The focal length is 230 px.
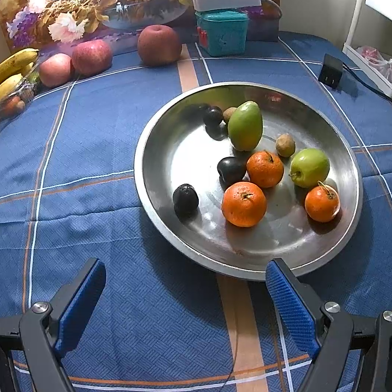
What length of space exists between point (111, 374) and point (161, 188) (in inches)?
7.19

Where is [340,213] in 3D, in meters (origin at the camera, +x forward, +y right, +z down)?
(0.191, 0.144, 0.017)

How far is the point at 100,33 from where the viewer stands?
337mm

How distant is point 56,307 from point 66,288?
1.1 centimetres

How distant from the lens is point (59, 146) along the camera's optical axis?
0.870ft

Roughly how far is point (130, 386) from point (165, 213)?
0.528 ft

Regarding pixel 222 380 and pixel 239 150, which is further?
pixel 239 150

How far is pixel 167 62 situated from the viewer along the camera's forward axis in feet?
1.10

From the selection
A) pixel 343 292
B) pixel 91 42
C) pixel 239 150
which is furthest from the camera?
pixel 91 42

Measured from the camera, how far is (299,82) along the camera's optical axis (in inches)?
12.57

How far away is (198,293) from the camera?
17.9 cm

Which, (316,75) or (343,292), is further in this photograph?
(316,75)

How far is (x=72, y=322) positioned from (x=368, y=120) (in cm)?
43.6

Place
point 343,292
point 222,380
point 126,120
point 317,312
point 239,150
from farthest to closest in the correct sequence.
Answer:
point 126,120 > point 239,150 > point 343,292 > point 222,380 > point 317,312

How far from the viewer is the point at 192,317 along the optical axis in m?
0.17

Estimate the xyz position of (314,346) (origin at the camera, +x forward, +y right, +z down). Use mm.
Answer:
(56, 41, 50)

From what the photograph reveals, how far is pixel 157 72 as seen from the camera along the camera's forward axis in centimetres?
33.1

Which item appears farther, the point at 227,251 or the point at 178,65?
the point at 178,65

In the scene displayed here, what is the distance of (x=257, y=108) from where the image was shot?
0.21 m

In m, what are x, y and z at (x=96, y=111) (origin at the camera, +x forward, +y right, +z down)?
(0.292, -0.144, -0.124)

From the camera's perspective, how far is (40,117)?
30.2 cm

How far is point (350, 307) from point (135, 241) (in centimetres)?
21.9

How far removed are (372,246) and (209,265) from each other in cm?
18.7
